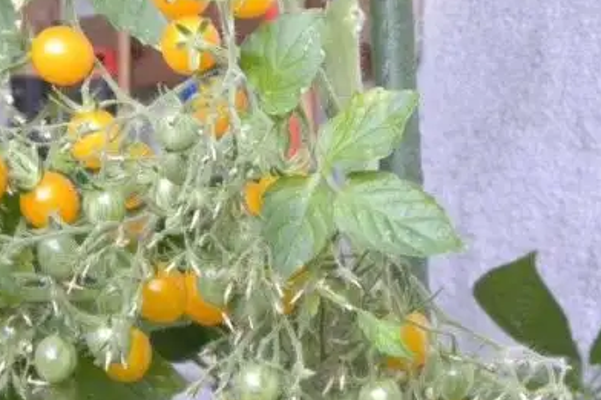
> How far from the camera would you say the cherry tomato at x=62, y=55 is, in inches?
19 inches or so.
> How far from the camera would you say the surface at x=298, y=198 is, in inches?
17 inches or so.
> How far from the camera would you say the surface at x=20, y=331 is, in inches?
19 inches or so.
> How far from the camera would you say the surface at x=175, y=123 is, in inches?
17 inches or so.
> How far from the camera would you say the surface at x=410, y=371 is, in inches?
19 inches or so.
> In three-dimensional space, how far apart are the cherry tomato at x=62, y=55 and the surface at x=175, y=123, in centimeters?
Approximately 7 centimeters.
